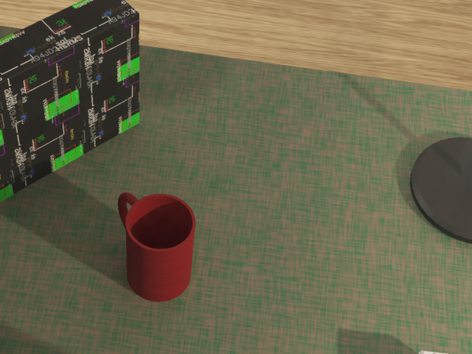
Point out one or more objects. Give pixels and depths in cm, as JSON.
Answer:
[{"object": "mug", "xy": [158, 231], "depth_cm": 99.2}]

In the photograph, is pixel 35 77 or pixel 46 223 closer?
pixel 35 77

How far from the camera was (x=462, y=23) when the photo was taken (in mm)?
2593

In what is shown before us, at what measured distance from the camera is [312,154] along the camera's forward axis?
1.118 meters

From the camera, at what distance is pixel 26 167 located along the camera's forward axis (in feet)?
3.373

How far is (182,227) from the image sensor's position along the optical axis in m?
0.968

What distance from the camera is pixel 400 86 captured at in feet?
3.935

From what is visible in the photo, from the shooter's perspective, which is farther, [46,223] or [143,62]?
[143,62]

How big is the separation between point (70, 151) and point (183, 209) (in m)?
0.196

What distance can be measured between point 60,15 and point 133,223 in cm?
23.3

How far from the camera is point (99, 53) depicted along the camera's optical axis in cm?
97.9

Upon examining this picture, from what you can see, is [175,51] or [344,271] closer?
[344,271]

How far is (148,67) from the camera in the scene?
118.2cm

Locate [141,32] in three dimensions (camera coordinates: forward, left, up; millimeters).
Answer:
(2462, 256, 389)

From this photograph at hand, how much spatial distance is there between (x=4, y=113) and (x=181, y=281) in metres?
0.253

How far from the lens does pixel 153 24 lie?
2484mm

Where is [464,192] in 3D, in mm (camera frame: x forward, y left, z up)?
(1081, -270, -18)

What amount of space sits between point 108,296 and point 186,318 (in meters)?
0.087
